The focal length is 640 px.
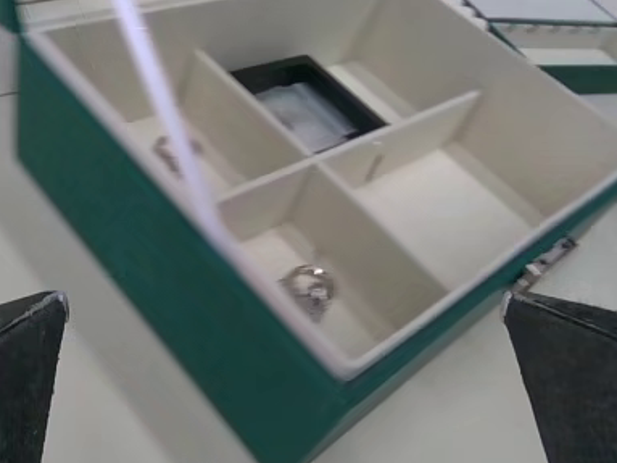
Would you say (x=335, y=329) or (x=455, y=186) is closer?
(x=335, y=329)

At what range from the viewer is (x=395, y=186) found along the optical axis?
32.0 cm

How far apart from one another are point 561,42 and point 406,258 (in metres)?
0.34

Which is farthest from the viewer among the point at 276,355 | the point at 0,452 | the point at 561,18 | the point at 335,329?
the point at 561,18

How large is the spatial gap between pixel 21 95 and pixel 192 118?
0.285 feet

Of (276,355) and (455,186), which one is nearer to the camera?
(276,355)

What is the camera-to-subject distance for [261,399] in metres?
0.18

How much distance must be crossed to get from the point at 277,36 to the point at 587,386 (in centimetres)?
26.3

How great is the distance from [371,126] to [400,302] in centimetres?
10.5

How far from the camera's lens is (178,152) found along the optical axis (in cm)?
17.2

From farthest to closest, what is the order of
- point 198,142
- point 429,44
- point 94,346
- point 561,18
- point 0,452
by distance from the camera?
point 561,18 → point 429,44 → point 198,142 → point 94,346 → point 0,452

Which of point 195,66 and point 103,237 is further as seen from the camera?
point 195,66

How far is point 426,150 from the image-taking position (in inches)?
13.49

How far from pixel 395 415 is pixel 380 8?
233mm

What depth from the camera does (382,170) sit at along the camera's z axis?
314 mm

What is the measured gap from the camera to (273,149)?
0.27m

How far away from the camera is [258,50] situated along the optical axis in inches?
12.30

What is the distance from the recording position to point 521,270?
225 millimetres

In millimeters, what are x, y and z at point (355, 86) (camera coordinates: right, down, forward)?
(26, -83, 371)

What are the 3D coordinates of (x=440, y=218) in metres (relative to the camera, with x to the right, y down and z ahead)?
(0.063, -0.006, 0.315)

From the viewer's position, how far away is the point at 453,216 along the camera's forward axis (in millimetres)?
319

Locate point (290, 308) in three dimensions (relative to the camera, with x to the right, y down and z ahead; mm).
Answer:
(-5, 21, 169)

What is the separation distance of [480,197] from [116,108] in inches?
7.37
